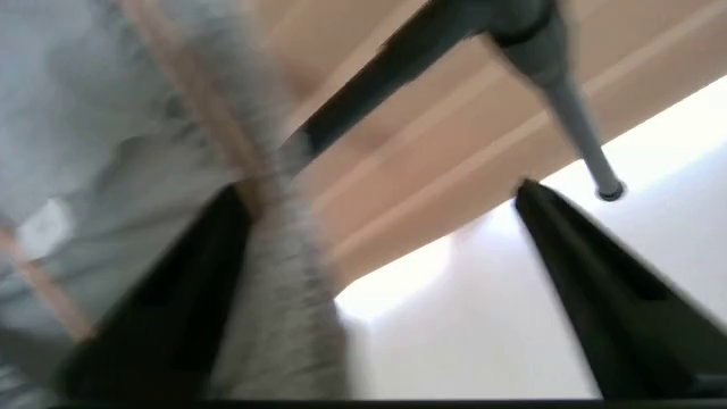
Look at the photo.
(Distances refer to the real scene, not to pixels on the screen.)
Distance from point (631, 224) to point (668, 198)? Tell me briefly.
Close to 3.3 inches.
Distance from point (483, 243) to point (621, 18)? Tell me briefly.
Close to 20.9 inches.
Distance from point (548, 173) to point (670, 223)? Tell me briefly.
Close to 9.8 inches.
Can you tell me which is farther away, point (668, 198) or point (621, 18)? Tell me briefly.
Point (668, 198) is more distant.
